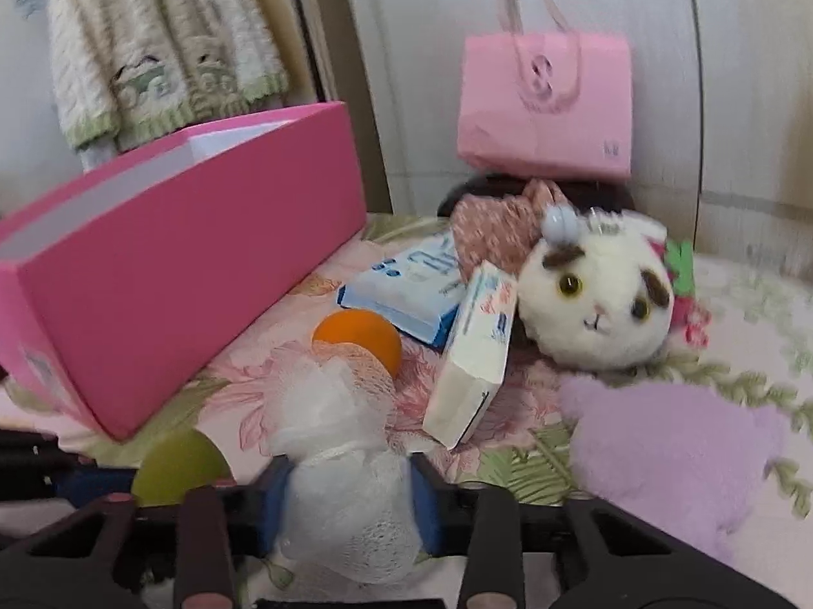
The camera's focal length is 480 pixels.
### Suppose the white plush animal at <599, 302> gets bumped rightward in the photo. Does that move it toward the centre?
no

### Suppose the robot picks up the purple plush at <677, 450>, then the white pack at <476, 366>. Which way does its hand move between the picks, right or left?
left

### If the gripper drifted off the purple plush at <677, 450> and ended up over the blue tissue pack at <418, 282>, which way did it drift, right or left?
left

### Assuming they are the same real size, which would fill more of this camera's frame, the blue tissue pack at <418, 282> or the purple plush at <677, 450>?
the purple plush

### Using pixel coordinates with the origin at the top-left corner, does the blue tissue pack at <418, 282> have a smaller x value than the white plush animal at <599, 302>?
yes

